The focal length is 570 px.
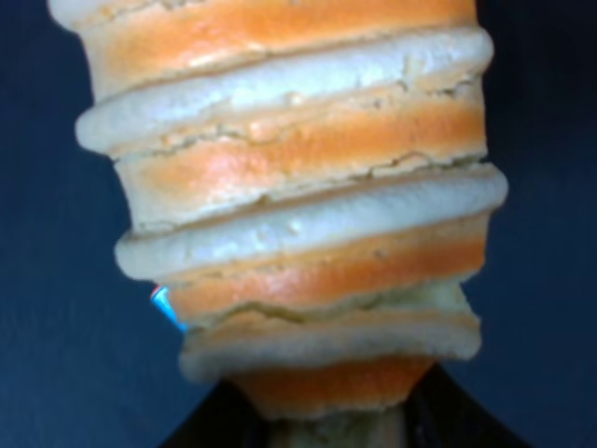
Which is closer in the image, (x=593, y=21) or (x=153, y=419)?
(x=593, y=21)

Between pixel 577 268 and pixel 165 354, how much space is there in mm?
178

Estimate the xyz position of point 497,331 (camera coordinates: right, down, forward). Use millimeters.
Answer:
(84, 47, 239)

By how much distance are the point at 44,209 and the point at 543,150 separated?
20.9cm

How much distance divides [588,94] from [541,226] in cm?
5.3

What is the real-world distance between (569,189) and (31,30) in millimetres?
226

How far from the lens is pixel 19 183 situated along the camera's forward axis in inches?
9.71

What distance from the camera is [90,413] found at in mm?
262

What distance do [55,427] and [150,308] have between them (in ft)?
0.244

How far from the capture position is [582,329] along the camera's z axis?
23.4cm

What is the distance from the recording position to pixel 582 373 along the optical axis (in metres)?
0.237

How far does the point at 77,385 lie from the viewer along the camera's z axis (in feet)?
0.854

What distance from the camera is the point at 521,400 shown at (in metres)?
0.242

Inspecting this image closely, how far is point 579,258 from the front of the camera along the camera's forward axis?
9.05 inches

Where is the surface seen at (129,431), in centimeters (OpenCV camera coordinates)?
(-7.7, 9.7, 26.2)

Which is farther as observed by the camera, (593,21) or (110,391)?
(110,391)

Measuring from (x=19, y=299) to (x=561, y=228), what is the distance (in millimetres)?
233

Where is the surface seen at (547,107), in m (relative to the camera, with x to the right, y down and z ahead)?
(0.097, -0.043, 0.222)

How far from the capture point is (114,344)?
10.06 inches

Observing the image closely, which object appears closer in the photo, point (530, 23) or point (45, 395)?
point (530, 23)

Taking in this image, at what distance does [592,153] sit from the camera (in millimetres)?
222
